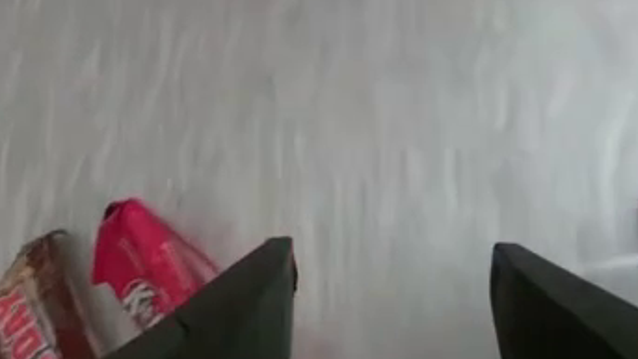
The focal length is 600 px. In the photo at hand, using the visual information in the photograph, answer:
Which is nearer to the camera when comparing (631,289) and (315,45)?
(631,289)

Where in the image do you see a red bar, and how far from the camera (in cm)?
(157,278), 18.5 cm

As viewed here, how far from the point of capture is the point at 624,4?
0.552 feet

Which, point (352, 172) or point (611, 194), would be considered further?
point (352, 172)

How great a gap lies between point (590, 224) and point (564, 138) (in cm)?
2.5

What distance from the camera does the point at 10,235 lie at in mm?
242

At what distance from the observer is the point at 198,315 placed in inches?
2.96

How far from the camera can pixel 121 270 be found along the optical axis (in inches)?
7.70

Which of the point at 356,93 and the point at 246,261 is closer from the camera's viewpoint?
the point at 246,261

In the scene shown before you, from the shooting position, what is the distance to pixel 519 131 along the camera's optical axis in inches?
6.78

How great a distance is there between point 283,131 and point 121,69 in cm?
8.0

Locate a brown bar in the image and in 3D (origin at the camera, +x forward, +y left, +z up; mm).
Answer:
(25, 328), at (195, 93, -47)

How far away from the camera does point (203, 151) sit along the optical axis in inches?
8.46

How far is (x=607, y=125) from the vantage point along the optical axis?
16.3 centimetres

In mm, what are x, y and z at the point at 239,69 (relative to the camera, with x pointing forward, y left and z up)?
(217, 29, 40)

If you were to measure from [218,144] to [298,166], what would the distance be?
0.108ft

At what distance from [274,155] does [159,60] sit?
0.067 metres

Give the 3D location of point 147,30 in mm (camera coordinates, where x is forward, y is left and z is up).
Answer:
(239, 68, 59)

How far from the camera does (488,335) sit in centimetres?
16.4
